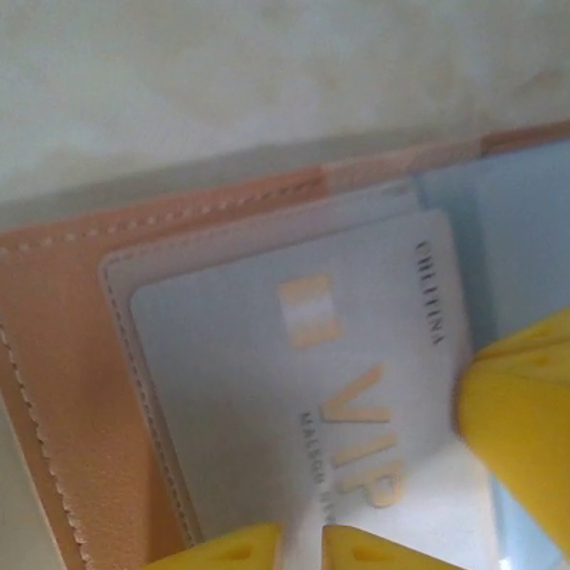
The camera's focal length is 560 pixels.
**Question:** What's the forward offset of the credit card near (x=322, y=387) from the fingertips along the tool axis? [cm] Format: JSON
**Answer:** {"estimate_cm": 1.6}

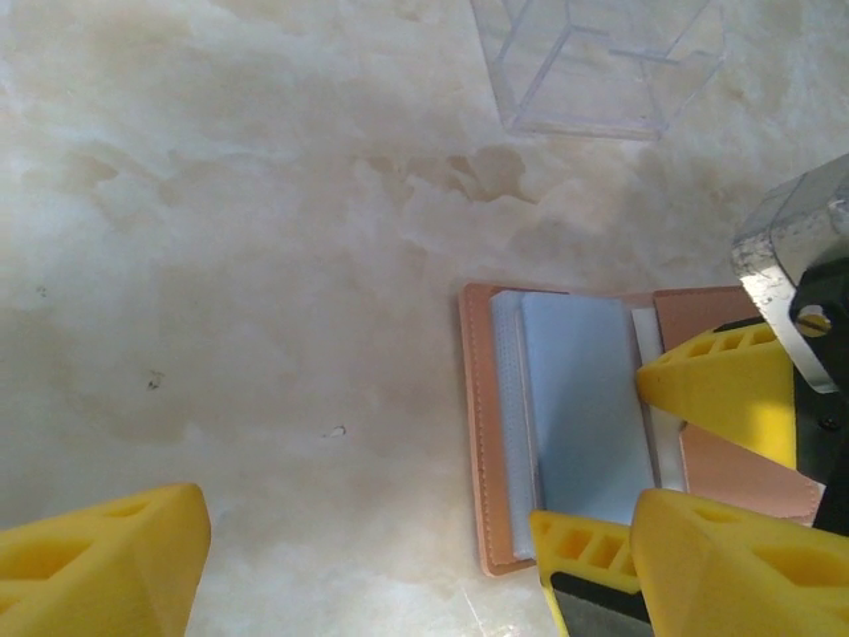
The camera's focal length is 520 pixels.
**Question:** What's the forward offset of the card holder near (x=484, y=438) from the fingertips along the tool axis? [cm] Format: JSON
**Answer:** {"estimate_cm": 8.3}

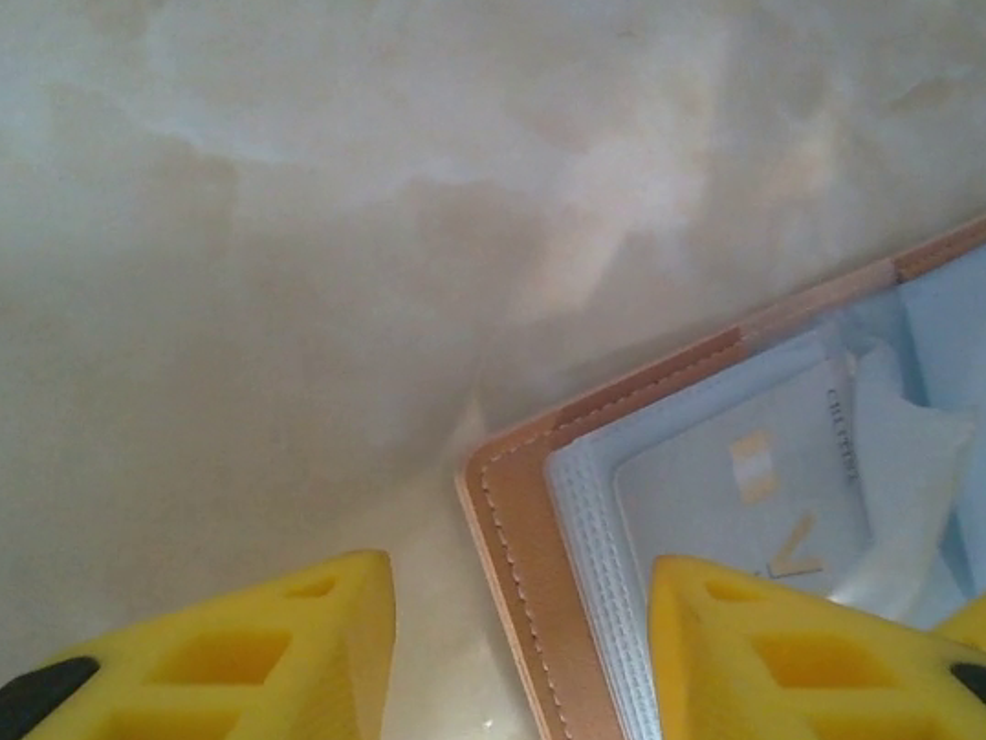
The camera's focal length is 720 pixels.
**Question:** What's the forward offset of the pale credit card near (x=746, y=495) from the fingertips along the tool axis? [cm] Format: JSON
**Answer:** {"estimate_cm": 2.8}

